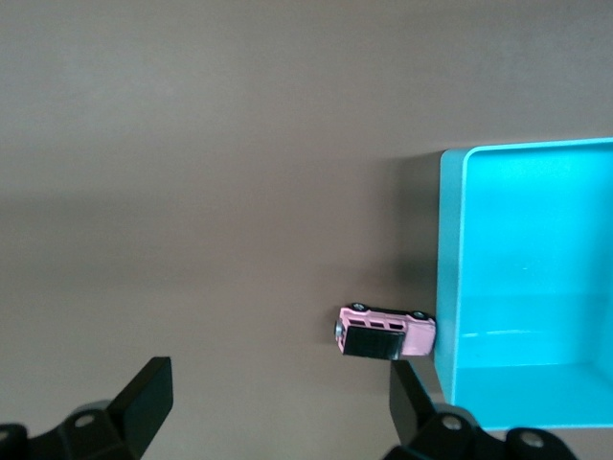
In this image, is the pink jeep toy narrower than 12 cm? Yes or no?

Yes.

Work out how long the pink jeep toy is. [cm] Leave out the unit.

11.0

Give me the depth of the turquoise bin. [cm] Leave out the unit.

44.3

